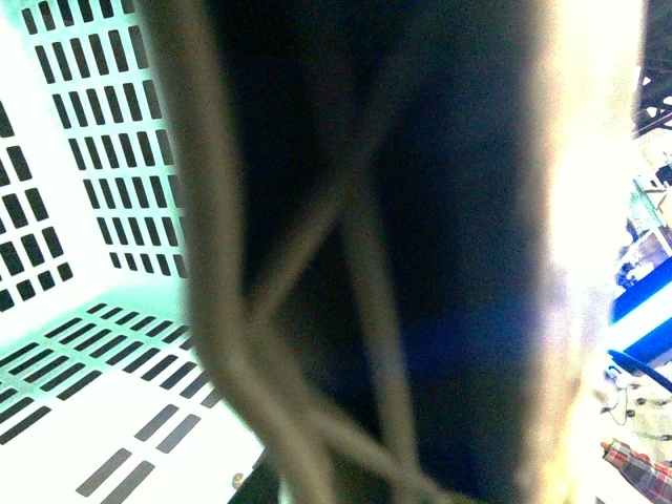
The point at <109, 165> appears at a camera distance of 28 cm.
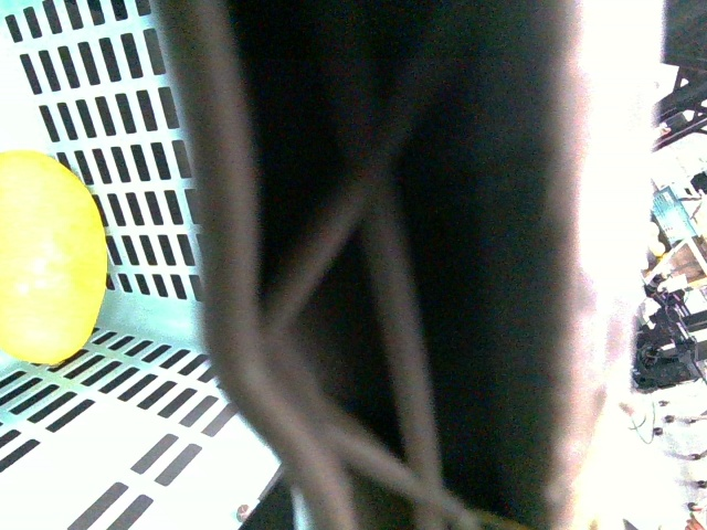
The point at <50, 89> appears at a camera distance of 25 cm.
